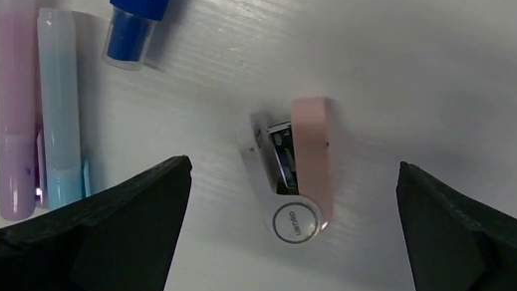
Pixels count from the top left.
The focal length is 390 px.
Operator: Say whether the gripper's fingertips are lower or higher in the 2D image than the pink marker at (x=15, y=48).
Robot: Lower.
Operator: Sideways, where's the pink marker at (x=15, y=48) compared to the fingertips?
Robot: Left 12.3 centimeters.
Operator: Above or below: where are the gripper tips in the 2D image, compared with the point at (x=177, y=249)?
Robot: Above.
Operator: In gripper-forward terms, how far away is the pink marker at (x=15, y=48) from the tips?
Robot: 5.2 centimeters.
